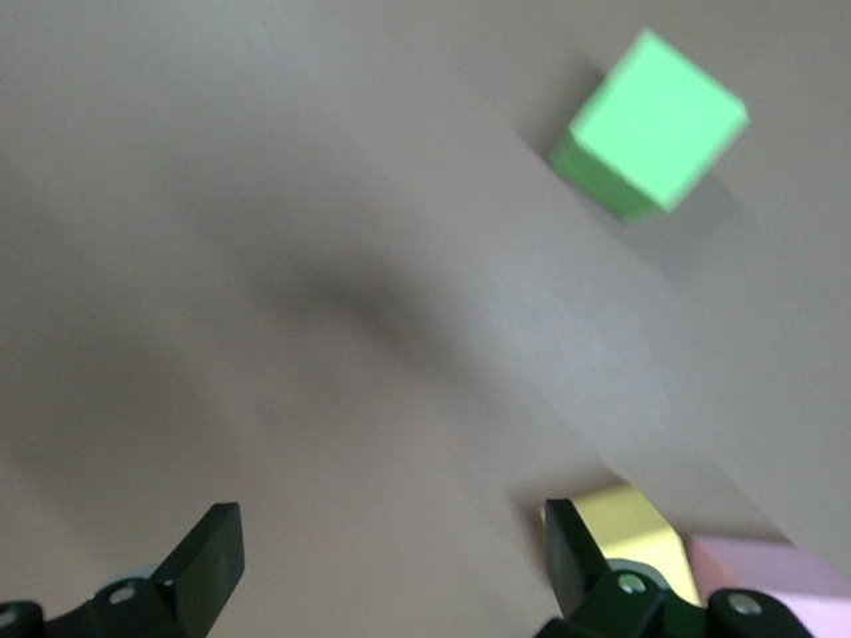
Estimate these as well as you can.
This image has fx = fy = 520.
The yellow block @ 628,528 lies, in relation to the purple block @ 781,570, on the left side of it in the image.
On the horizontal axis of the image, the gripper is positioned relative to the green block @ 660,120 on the left.
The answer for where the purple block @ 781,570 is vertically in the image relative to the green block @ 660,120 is down.
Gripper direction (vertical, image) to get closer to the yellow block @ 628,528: down.
